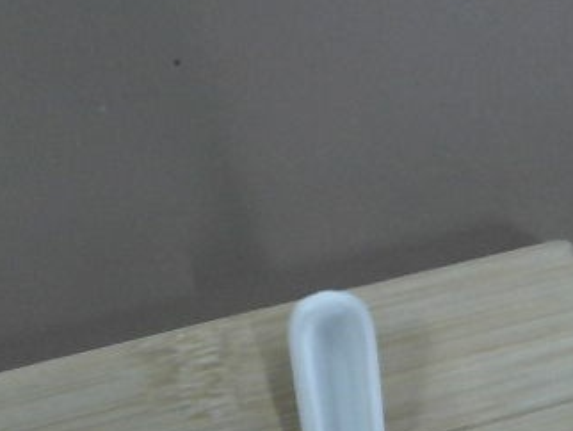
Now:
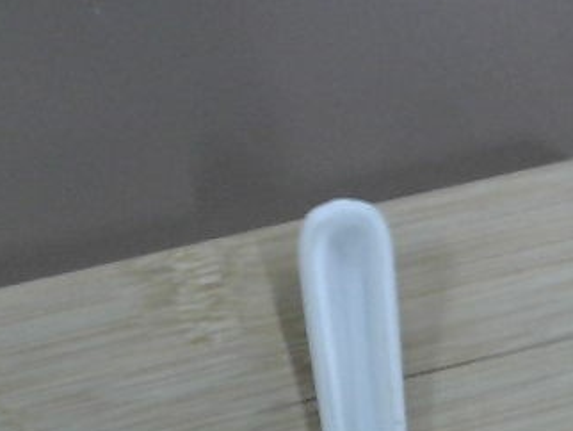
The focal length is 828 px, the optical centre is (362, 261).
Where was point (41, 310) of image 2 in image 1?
[55, 390]
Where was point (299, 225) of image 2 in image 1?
[289, 312]
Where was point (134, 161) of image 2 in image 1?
[139, 246]
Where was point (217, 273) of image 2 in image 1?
[216, 353]
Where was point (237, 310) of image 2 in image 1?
[234, 388]
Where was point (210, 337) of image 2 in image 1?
[210, 413]
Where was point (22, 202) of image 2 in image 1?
[36, 285]
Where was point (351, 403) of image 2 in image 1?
out of view
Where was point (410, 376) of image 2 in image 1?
out of view
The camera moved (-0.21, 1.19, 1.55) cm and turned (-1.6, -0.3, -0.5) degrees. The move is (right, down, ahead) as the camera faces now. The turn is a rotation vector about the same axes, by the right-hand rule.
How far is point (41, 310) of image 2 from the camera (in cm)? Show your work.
In image 1: (55, 390)
Lens distortion: small
Corrected for the turn = (55, 390) rotated by (1.6, 0.3, 0.5) degrees = (60, 364)
Disparity in y = 364 − 310 = 54 px
Pixels from centre = 364 − 261 = 103 px
Depth = (focal length × move down − pixels from centre × move ahead) ÷ disparity = (828 × 1.19 − 103 × 1.55) ÷ 54 = (985.32 − 159.65) ÷ 54 = 825.67 ÷ 54 = 15.3 cm
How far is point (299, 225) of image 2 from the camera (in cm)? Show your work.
In image 1: (289, 312)
Lens distortion: small
Corrected for the turn = (289, 312) rotated by (1.6, 0.3, 0.5) degrees = (293, 288)
Disparity in y = 288 − 225 = 63 px
Pixels from centre = 288 − 261 = 27 px
Depth = (focal length × move down − pixels from centre × move ahead) ÷ disparity = (828 × 1.19 − 27 × 1.55) ÷ 63 = (985.32 − 41.85) ÷ 63 = 943.47 ÷ 63 = 15.0 cm
